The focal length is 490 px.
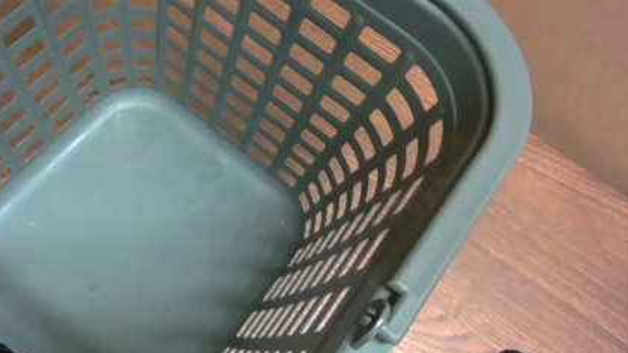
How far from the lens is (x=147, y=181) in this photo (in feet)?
1.435

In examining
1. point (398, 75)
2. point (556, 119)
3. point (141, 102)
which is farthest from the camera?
point (556, 119)

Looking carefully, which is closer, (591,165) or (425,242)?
(425,242)

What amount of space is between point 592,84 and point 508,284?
227 mm

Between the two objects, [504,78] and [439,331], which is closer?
[504,78]

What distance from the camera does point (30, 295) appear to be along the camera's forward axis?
374 millimetres

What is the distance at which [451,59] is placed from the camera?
242 millimetres

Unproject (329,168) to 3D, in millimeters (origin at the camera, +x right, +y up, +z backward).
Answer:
(11, 5, -386)

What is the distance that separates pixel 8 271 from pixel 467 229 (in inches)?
14.36

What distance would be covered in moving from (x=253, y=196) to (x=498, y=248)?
0.270 metres

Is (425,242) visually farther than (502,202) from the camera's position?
No

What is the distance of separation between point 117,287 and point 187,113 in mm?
175

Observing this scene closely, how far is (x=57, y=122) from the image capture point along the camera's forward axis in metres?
0.405

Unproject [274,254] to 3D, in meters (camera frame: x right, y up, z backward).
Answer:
(-0.037, -0.071, -0.441)

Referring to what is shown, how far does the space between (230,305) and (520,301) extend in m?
0.303

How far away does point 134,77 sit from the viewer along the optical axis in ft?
1.460

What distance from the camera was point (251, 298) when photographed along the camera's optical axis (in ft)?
1.385

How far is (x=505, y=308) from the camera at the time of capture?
516mm

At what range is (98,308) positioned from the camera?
38.7 centimetres

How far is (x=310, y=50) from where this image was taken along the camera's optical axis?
0.308 meters

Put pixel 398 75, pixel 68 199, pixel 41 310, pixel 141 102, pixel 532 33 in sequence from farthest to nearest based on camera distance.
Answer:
pixel 532 33 → pixel 141 102 → pixel 68 199 → pixel 41 310 → pixel 398 75

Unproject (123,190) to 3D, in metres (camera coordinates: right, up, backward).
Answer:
(-0.174, -0.012, -0.428)

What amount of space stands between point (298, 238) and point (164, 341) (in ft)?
0.484
